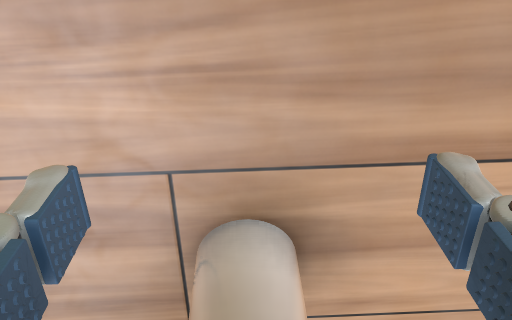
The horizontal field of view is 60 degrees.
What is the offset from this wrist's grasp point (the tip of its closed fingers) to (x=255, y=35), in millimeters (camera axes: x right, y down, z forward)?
(0, -73, 86)

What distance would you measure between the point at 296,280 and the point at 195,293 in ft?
0.194

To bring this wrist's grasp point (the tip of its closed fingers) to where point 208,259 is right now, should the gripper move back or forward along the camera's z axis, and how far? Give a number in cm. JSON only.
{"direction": "forward", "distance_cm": 12.4}

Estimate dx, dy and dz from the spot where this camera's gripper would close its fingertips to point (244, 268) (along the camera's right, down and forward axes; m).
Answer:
(-0.006, 0.051, 0.104)

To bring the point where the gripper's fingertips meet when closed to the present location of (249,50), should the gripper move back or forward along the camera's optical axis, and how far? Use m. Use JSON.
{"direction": "forward", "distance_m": 0.090}

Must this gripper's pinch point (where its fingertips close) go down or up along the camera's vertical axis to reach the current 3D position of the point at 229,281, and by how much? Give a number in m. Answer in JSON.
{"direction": "down", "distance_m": 0.057}

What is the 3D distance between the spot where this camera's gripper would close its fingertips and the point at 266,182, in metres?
0.130

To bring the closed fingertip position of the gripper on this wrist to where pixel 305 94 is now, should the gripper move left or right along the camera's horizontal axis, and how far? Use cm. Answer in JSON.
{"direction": "right", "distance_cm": 2.8}

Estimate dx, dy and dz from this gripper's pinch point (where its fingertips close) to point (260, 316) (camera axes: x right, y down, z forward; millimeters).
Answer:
(3, 68, 76)

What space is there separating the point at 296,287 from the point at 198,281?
0.057 meters

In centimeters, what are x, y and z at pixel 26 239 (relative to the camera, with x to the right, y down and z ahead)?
(-5.8, 2.0, 11.2)

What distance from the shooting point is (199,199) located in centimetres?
27.4

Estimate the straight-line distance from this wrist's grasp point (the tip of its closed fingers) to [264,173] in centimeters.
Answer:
12.7

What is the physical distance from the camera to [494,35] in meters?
0.230

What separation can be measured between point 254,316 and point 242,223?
74 mm

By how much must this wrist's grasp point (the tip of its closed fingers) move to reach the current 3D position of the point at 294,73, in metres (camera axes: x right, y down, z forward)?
(0.021, -0.055, 0.097)

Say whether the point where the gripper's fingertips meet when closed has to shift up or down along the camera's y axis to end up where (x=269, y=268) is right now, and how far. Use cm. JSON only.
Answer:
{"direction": "down", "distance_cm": 5.2}

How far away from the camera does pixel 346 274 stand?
30.9cm

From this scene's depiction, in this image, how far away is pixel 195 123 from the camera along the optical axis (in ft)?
0.816

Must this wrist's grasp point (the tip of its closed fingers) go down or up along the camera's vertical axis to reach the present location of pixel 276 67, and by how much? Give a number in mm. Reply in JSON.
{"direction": "up", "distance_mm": 58}
